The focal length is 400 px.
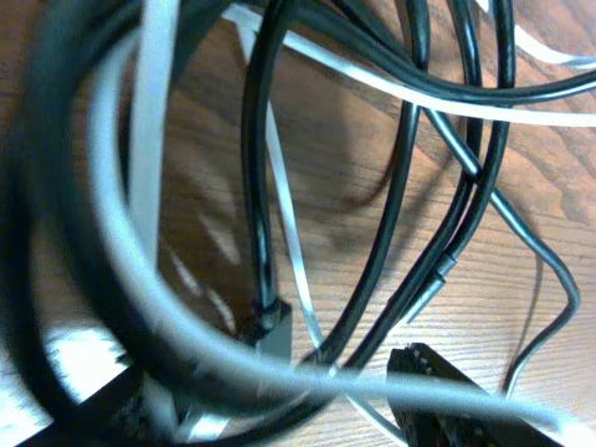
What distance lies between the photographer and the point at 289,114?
9.9 centimetres

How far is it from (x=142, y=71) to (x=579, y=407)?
0.379 metres

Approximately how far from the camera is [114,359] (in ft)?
0.323

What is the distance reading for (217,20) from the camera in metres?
0.083

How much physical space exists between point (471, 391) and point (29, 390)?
0.094 m

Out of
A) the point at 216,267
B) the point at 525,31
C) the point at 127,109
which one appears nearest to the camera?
the point at 127,109

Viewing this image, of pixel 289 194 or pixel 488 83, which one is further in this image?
pixel 488 83

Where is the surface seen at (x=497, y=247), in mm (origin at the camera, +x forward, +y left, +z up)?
(168, -83, -10)

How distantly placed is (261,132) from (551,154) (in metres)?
0.133

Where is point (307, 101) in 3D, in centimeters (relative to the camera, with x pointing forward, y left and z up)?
(10.0, -0.2, 3.0)

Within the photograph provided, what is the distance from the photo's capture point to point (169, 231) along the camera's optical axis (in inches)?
3.70

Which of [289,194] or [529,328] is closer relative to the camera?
[289,194]

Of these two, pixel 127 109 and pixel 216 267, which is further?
pixel 216 267

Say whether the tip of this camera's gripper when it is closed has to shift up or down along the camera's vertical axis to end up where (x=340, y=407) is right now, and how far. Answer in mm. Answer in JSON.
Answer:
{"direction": "down", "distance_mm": 36}

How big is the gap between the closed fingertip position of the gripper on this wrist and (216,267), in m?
0.031

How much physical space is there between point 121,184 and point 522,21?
130 mm

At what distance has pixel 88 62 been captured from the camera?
0.244ft

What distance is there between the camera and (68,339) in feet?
0.298

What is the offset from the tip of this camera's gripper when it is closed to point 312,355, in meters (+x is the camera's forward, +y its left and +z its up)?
(0.037, -0.007, -0.010)

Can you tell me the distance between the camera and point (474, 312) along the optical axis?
0.178m

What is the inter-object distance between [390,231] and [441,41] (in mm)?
57

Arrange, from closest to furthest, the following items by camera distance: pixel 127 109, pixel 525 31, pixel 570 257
pixel 127 109, pixel 525 31, pixel 570 257

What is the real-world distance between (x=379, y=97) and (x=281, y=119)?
3.1cm

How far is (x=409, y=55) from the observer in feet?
0.361

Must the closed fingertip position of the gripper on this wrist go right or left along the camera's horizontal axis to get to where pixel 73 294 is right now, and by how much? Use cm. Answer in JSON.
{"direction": "left", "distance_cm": 4.7}

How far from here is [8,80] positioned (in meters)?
0.069

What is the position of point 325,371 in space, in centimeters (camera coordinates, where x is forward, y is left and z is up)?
(13.4, -0.9, -4.9)
